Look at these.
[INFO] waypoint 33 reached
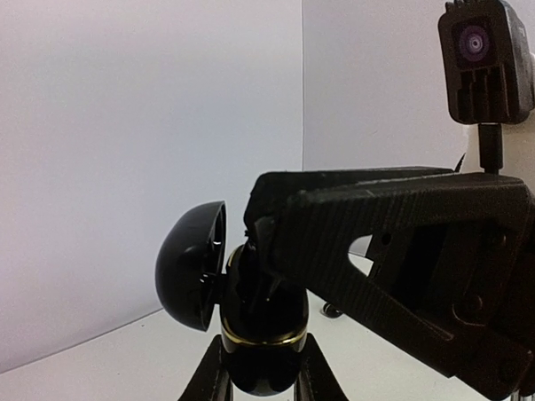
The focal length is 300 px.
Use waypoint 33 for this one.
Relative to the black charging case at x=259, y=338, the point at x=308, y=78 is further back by 83.3 centimeters.
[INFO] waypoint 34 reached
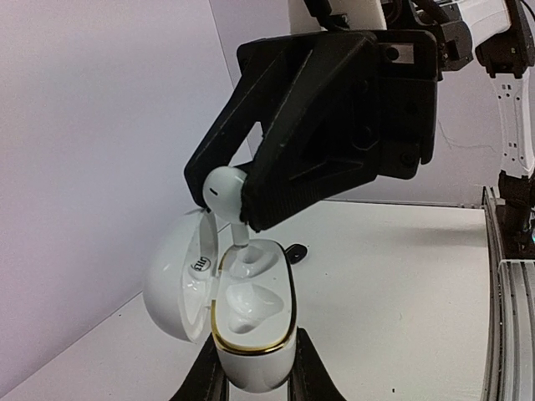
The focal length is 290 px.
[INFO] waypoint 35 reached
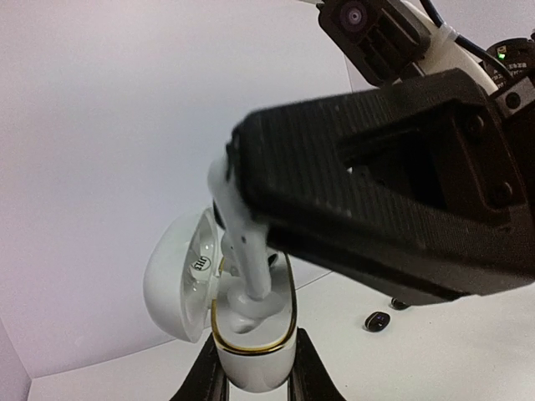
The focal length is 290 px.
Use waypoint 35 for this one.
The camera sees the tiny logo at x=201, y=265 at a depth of 8.8 centimeters.
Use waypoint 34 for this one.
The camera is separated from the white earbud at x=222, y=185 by 8.0 centimeters.
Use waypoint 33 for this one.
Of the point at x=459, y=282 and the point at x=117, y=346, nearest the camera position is the point at x=459, y=282.
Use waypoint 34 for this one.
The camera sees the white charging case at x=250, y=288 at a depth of 7.8 centimeters.
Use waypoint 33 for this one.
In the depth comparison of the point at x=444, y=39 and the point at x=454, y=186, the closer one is the point at x=454, y=186.
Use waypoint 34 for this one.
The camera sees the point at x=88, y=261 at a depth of 54.8 centimeters.
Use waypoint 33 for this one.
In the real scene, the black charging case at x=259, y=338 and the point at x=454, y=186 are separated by 6.3 centimeters, point to point.
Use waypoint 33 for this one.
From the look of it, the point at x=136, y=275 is 59.6 centimeters from the camera.
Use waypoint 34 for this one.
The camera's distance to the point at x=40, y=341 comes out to 43.9 centimeters.
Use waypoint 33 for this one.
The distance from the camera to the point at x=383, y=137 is 80.6 centimeters.
